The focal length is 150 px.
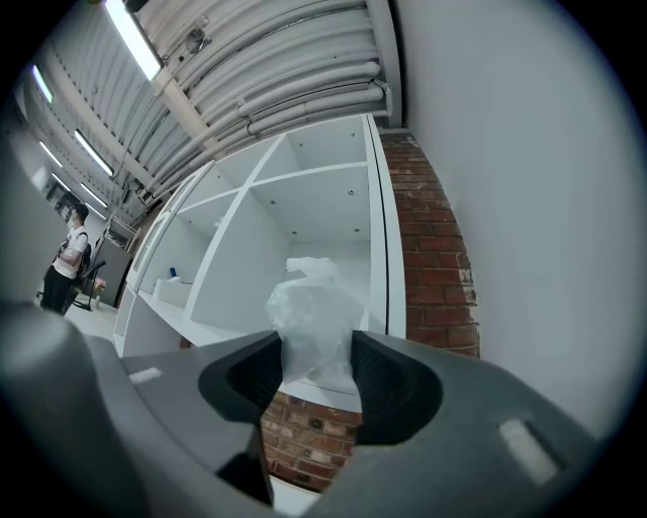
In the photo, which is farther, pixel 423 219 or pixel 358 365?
pixel 423 219

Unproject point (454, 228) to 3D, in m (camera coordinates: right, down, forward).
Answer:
(0.480, -0.103, 0.442)

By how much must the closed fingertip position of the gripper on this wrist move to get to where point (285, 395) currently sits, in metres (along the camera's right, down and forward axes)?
(-0.097, 0.358, 0.250)

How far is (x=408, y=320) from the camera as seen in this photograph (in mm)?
370

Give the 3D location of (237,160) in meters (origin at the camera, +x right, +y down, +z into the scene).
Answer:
(-0.364, -0.420, 0.553)

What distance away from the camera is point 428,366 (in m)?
0.041

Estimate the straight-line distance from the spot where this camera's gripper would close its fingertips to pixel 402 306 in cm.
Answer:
8.4

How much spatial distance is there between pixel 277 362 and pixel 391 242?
151 mm

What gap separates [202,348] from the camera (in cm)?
5.2

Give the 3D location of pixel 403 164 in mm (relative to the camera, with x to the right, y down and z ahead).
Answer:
(424, -472, 655)

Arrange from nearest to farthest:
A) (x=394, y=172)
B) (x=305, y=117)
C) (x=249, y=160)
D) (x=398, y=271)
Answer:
(x=398, y=271), (x=249, y=160), (x=394, y=172), (x=305, y=117)

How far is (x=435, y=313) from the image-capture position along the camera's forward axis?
355 mm

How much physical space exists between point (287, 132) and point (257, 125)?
0.768 meters

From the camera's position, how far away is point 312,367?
0.288 feet

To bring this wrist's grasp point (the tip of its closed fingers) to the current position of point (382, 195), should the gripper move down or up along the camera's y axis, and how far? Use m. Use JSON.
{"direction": "up", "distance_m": 0.135}

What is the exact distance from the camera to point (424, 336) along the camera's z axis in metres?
0.338

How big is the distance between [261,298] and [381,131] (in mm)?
1294

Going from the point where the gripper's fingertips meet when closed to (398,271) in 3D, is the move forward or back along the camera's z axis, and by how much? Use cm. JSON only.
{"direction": "forward", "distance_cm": 3.4}

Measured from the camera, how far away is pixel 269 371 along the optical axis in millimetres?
71

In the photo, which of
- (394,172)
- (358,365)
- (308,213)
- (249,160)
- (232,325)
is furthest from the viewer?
(394,172)

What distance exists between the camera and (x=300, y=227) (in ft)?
1.365

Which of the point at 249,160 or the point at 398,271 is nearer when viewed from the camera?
the point at 398,271

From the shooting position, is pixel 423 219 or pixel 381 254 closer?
pixel 381 254

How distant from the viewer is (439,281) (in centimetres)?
38.8

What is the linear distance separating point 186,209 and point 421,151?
3.781 feet

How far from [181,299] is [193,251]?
210 mm

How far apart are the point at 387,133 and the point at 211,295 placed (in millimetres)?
1309
